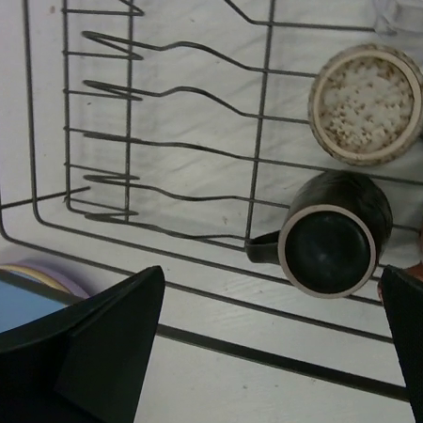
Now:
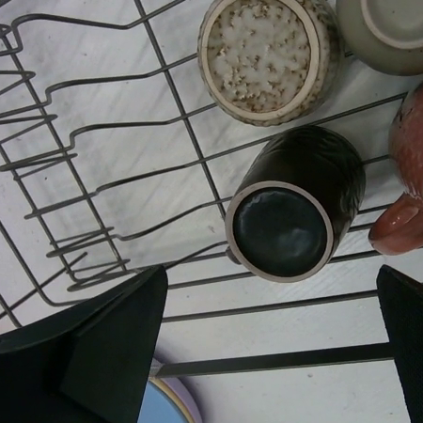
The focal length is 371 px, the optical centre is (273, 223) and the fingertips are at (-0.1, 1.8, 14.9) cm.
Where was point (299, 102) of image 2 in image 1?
[379, 156]
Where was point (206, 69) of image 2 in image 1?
[317, 93]
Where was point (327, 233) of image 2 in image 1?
[367, 270]
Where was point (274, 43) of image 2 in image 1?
[382, 101]
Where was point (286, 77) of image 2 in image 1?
[378, 132]
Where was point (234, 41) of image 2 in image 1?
[350, 84]
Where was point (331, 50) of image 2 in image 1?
[421, 129]
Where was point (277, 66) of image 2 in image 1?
[375, 120]
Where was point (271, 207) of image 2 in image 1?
[334, 229]
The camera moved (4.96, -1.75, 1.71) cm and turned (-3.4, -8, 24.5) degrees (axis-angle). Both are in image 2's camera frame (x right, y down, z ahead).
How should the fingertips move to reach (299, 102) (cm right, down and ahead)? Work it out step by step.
Same point in image 1: (379, 156)
Lens distortion: small
Corrected for the turn = (379, 156) rotated by (3.4, 8, -24.5) degrees = (393, 78)
Parallax in x = 393 - 299 = 94 px
Pixels from centre = 393 - 273 = 120 px
Depth = (focal length * move right - pixels from centre * move ahead) / parallax = (371 * 4.96 - 120 * 1.71) / 94 = (1840.16 - 205.2) / 94 = 1634.96 / 94 = 17.4 cm
Right of the camera = (x - centre x) * depth / focal length = (299 - 273) * 17.4 / 371 = 1.2 cm
Down from the camera = (y - centre y) * depth / focal length = (102 - 223) * 17.4 / 371 = -5.7 cm
Offset = (right, down, depth) - fingertips = (1.2, -5.7, 17.4) - (-0.1, 1.8, 14.9) = (1.3, -7.5, 2.5) cm
Between the fingers? no
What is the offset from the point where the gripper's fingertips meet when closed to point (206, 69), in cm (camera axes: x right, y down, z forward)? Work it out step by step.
Same point in image 1: (317, 93)
Lens distortion: small
Corrected for the turn = (317, 93) rotated by (3.4, 8, -24.5) degrees = (305, 48)
Parallax in x = 305 - 206 = 99 px
Pixels from centre = 305 - 273 = 32 px
Depth = (focal length * move right - pixels from centre * move ahead) / parallax = (371 * 4.96 - 32 * 1.71) / 99 = (1840.16 - 54.72) / 99 = 1785.44 / 99 = 18.0 cm
Right of the camera = (x - centre x) * depth / focal length = (206 - 273) * 18.0 / 371 = -3.3 cm
Down from the camera = (y - centre y) * depth / focal length = (69 - 223) * 18.0 / 371 = -7.5 cm
Offset = (right, down, depth) - fingertips = (-3.3, -7.5, 18.0) - (-0.1, 1.8, 14.9) = (-3.2, -9.3, 3.1) cm
Between the fingers? no
